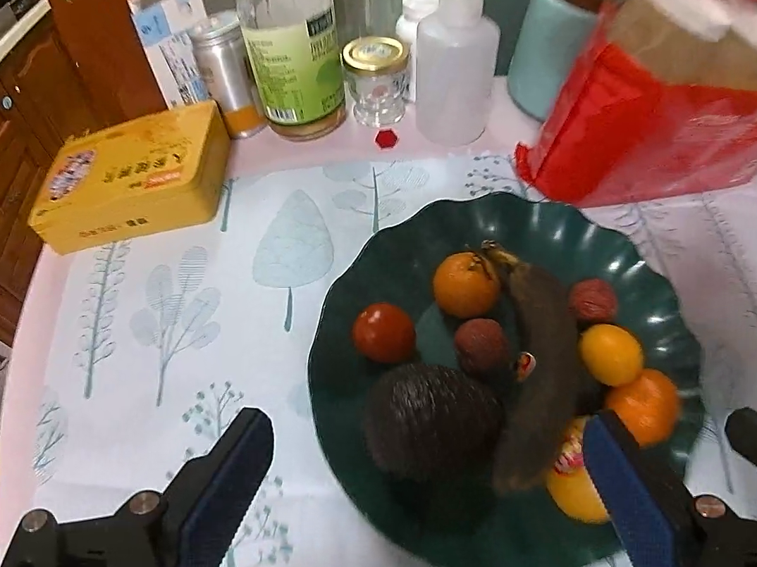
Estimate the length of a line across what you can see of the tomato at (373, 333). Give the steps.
Physical size: about 3.5 cm
Edges: (351, 333), (415, 333)
Apparent size = 415 - 351 = 64 px
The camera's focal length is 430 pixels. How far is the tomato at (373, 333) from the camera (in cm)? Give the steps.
Depth = focal length * physical size / apparent size = 430 * 3.5 / 64 = 23.5 cm
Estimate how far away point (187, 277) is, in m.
0.281
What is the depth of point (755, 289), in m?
0.289
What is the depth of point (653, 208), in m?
0.321
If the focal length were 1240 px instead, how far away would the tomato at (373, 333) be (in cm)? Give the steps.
Depth = focal length * physical size / apparent size = 1240 * 3.5 / 64 = 67.8 cm
